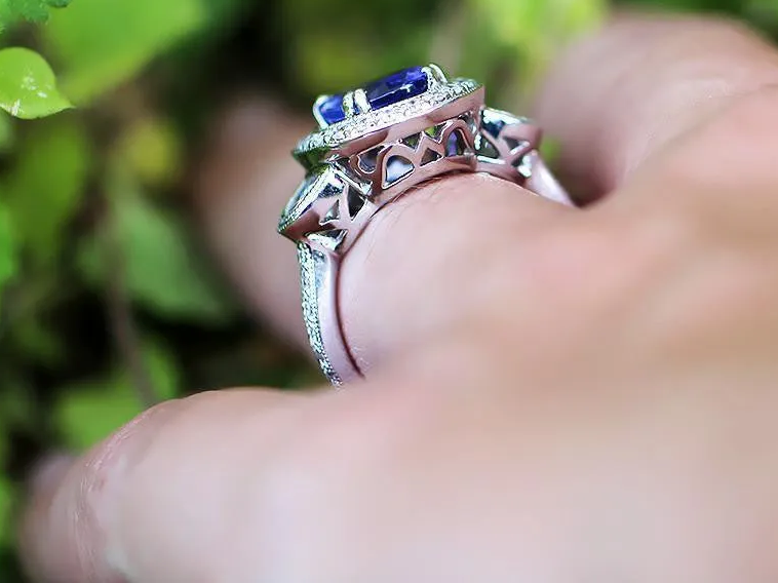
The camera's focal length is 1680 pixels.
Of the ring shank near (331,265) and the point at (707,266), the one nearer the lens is the point at (707,266).
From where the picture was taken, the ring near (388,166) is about 4 inches away.
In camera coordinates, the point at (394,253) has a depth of 4 inches.
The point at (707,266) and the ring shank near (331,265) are 1 inch apart.
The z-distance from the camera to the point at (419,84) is 5 inches.
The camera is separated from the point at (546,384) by 4 inches.
